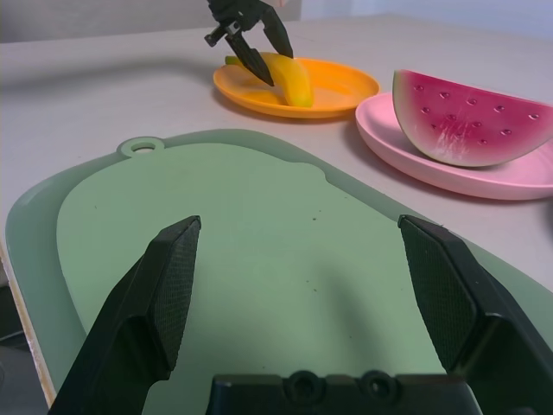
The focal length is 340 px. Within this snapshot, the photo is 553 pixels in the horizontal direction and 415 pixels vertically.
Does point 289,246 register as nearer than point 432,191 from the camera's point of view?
Yes

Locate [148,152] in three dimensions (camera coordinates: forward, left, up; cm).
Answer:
(29.2, 10.7, 4.7)

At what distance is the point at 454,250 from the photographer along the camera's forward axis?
97 millimetres

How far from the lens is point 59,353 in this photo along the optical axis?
144 mm

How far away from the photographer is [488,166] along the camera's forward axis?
0.943 feet

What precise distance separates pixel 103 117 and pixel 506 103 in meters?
0.358

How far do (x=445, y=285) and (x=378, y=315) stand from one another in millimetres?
83

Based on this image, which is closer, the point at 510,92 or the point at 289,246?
the point at 289,246

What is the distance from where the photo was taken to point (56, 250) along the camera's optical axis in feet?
0.639

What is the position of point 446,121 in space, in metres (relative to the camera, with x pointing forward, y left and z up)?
(0.265, -0.137, 0.067)

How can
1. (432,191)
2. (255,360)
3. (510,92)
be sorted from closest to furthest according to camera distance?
(255,360)
(432,191)
(510,92)

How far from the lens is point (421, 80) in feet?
0.882

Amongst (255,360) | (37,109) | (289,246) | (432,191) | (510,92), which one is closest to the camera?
(255,360)

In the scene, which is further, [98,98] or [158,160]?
[98,98]

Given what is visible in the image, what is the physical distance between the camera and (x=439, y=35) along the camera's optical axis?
736 mm

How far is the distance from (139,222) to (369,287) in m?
0.145

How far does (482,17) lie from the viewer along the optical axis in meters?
0.806

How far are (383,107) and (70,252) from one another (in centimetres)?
32.0

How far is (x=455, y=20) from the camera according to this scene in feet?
2.798

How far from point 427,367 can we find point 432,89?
211mm

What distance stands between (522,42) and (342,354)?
84.2 cm

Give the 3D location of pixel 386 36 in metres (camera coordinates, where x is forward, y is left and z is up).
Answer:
(0.700, -0.238, 0.354)

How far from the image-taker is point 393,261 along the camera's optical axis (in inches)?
7.87
